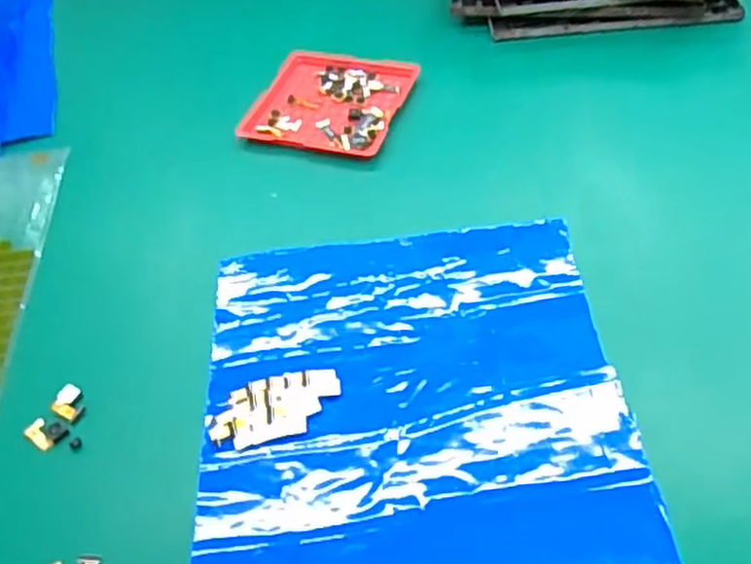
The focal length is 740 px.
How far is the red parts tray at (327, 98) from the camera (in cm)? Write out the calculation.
Edges: (236, 134), (419, 67)
Real size ≈ 13.3 cm
Size in pixels = √((419 − 236)² + (134 − 67)²) = 195 px
Distance = focal length × real size / size in pixels = 740 × 13.3 / 195 = 50.5 cm
